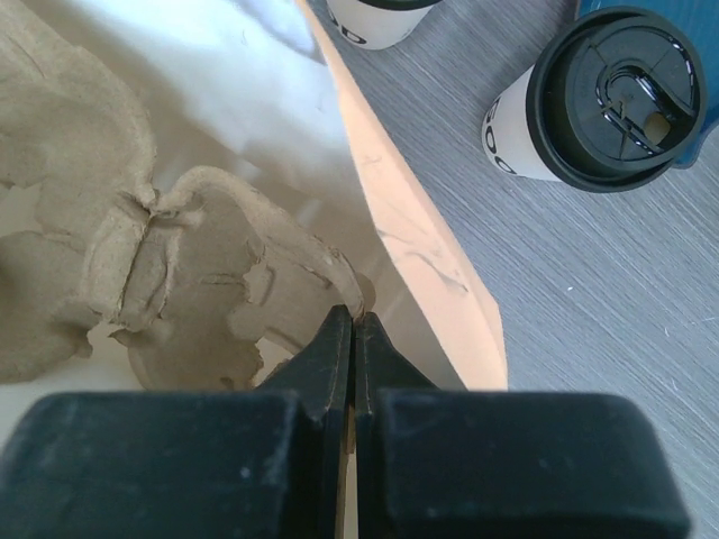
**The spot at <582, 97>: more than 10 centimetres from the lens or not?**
Yes

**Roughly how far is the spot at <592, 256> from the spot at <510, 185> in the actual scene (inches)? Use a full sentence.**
A string stretched from the spot at <592, 256> to the spot at <510, 185> would measure 3.5 inches.

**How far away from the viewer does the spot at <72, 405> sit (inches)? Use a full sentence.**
The spot at <72, 405> lies at roughly 1.3 inches from the camera.

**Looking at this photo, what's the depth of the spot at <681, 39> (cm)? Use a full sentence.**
Relative to the camera, the spot at <681, 39> sits at a depth of 20.4 centimetres.

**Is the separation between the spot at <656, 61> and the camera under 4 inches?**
No

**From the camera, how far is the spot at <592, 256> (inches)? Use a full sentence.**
The camera is separated from the spot at <592, 256> by 13.6 inches.

